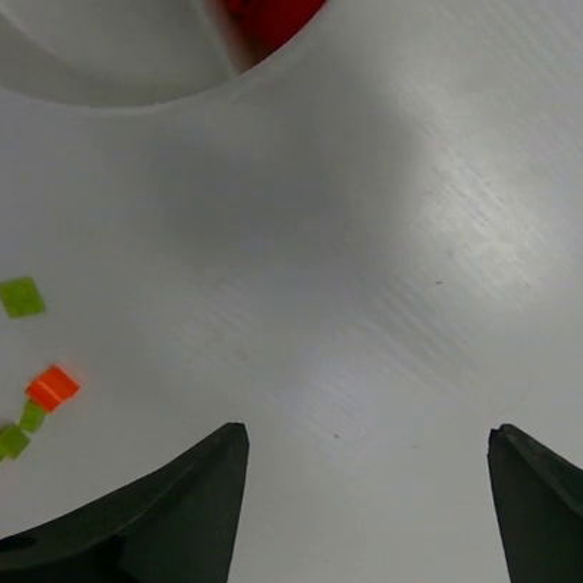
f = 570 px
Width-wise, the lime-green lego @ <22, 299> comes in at 1.8cm.
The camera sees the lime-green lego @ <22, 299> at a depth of 25.0cm.
